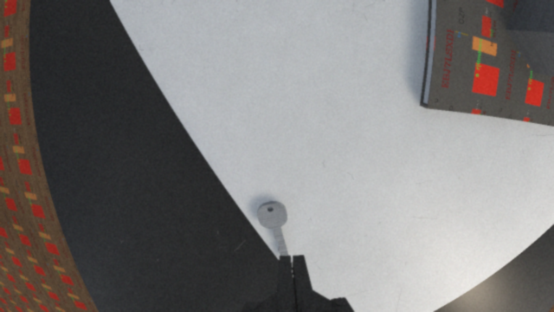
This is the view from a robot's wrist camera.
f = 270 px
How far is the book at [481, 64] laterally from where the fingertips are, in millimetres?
right 128
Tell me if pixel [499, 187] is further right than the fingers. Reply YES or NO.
YES
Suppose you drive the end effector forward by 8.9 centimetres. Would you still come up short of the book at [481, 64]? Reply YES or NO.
NO
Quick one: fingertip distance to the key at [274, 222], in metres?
0.037
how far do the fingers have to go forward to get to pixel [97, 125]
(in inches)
1.7
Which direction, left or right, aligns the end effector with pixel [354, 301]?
right
